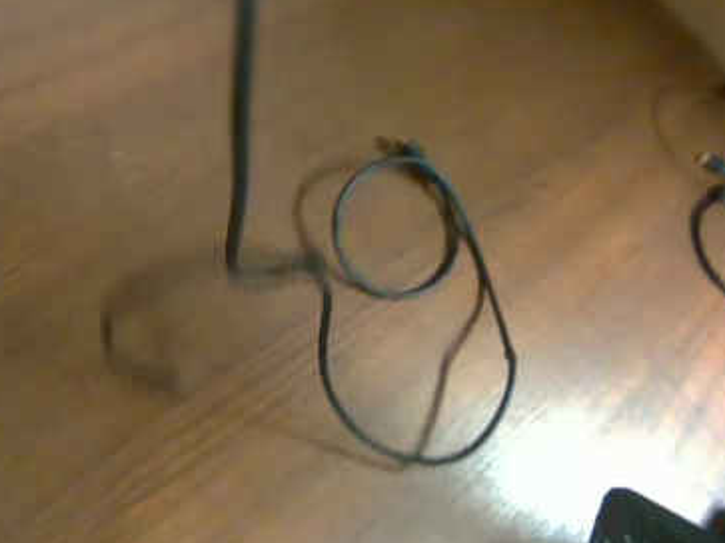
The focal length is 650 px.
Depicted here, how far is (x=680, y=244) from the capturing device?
2.285 ft

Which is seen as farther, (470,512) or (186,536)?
(470,512)

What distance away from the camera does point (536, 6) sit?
75.7 cm

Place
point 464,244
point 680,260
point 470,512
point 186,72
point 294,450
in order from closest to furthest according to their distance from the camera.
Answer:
point 294,450 < point 470,512 < point 186,72 < point 464,244 < point 680,260

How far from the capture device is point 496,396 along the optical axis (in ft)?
1.76

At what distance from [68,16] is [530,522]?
545mm

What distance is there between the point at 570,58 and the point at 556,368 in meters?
0.36

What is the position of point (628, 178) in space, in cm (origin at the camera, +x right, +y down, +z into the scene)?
(27.2, -9.5, 70.3)

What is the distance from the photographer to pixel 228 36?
57.0 centimetres

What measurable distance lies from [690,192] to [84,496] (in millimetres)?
666

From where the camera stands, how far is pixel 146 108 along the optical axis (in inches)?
20.05

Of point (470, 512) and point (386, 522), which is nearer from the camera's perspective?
point (386, 522)

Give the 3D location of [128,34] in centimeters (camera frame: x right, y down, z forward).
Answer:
(-19.6, -19.9, 53.0)

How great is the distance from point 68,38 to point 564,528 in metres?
0.55

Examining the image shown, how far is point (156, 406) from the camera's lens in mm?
426

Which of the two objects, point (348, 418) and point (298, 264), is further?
point (298, 264)

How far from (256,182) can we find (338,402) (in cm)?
18.8

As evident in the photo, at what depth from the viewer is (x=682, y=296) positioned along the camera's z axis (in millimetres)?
668

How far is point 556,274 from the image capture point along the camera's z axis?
61.3 cm

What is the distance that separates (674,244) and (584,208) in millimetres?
109

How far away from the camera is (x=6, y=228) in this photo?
0.43 meters

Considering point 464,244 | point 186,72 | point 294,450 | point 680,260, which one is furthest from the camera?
point 680,260

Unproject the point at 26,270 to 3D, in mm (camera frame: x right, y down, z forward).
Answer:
(-231, -1, 424)
